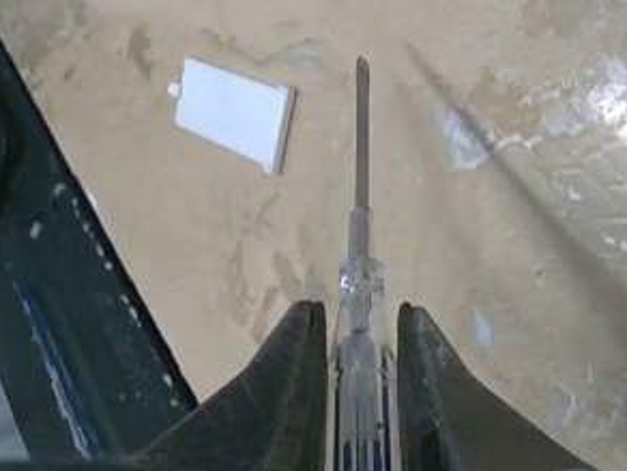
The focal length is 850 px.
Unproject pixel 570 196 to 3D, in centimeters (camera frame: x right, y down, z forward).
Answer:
(5.7, -0.9, 18.2)

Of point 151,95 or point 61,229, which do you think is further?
point 61,229

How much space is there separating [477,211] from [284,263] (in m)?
0.07

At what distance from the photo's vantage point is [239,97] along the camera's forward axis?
0.27 m

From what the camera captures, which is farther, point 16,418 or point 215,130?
point 16,418

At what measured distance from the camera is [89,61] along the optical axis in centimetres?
35.5

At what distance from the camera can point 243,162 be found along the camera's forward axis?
273mm

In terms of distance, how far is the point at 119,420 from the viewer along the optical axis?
0.33 m

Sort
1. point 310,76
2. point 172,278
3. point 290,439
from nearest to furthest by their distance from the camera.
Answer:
point 290,439
point 310,76
point 172,278

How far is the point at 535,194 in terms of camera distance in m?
0.19

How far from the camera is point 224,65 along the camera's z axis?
0.28 metres

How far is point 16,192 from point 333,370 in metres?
0.30

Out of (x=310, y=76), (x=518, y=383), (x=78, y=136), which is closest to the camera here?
(x=518, y=383)

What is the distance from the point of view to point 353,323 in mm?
145

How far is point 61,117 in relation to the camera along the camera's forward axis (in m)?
0.38

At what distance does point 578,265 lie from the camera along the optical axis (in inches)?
7.14

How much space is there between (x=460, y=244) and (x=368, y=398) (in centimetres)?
8.8

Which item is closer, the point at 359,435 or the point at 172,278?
the point at 359,435

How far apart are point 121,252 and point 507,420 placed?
0.26 m

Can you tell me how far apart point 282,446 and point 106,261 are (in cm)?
26.7

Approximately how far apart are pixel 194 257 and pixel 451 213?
4.59 inches

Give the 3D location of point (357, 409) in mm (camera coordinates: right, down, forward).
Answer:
(7, 26, 125)

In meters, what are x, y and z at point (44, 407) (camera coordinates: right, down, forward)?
(-0.117, 0.075, 0.377)
